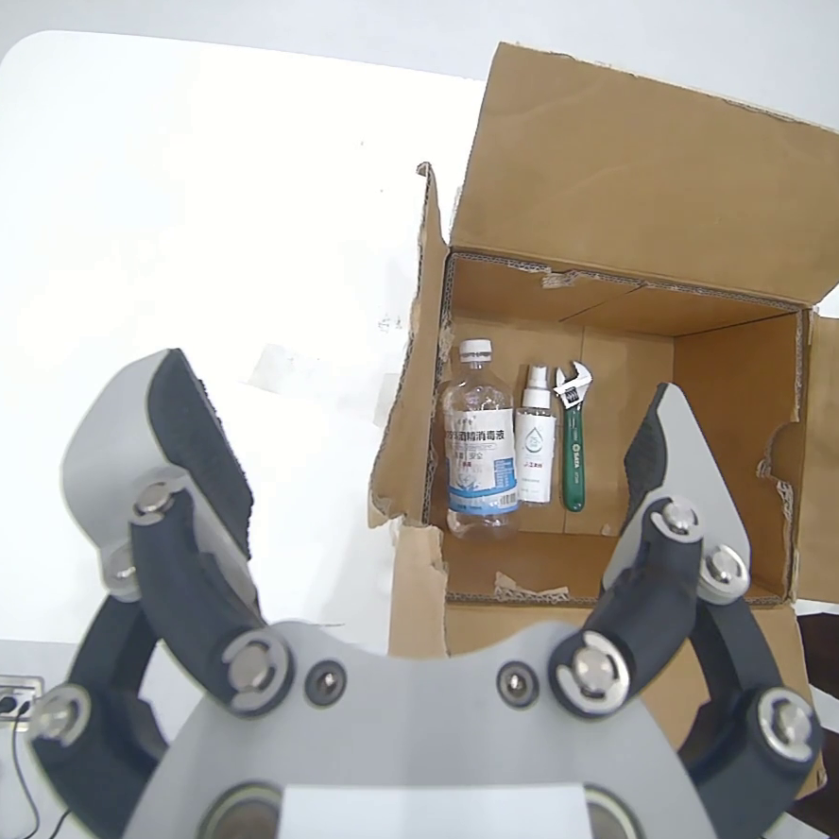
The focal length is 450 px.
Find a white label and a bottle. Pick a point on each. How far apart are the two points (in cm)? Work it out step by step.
White label: pixel (482, 480), depth ≈ 39.0 cm
Bottle: pixel (477, 403), depth ≈ 40.2 cm
Difference across the image ≈ 6.5 cm
Depth difference = 40.2 − 39.0 = 1.2 cm
Distance = √(difference across the image² + depth difference²) = √(6.5² + 1.2²) = 6.6 cm
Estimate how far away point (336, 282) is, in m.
0.455
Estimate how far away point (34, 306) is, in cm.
40.6
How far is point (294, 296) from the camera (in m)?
0.447
